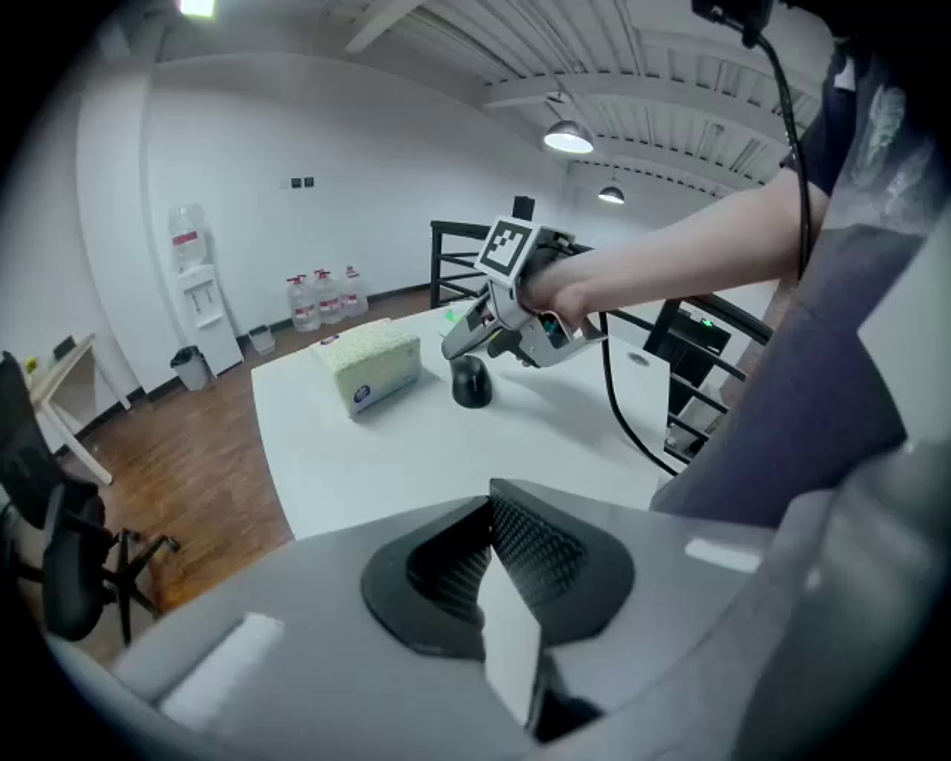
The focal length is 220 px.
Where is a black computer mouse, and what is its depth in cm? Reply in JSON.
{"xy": [471, 382], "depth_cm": 32.3}
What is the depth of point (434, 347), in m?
0.450
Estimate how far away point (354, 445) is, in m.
0.249
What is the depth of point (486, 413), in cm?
32.2
